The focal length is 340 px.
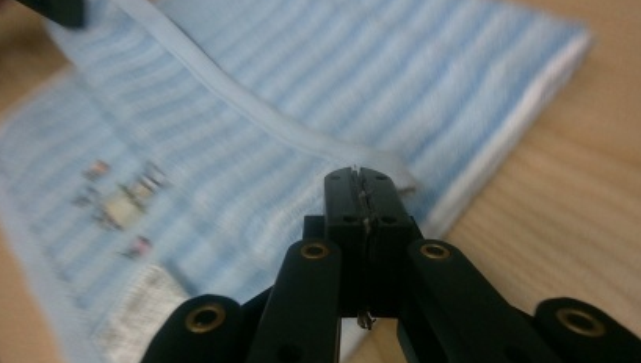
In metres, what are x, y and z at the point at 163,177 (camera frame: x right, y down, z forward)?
(-0.082, -0.002, 0.179)

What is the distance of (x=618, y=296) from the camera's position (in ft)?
0.382

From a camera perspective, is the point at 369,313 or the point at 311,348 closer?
the point at 311,348

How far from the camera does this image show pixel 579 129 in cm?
14.7

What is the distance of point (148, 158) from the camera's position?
7.37 inches

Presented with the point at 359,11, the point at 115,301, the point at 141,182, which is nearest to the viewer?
the point at 115,301

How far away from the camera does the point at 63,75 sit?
0.238m

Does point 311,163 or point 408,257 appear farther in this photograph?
point 311,163

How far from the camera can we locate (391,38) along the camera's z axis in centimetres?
19.2

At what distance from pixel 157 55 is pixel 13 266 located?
146 millimetres

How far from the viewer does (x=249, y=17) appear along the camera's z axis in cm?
22.4

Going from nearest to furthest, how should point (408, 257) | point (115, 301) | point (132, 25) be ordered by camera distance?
point (408, 257) < point (115, 301) < point (132, 25)

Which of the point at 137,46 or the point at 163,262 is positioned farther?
the point at 137,46

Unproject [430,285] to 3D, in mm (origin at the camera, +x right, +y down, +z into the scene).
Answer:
(20, 19, 62)

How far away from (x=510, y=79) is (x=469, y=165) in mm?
51

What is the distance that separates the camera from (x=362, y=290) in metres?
0.083

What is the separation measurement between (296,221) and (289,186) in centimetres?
2.3

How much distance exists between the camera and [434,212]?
13.1 centimetres

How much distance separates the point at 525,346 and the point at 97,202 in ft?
0.647

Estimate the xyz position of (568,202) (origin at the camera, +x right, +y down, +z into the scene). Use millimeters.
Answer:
(98, 8, 134)

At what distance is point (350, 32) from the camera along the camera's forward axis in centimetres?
20.0

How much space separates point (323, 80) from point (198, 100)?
75 mm

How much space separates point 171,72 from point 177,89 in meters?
0.017
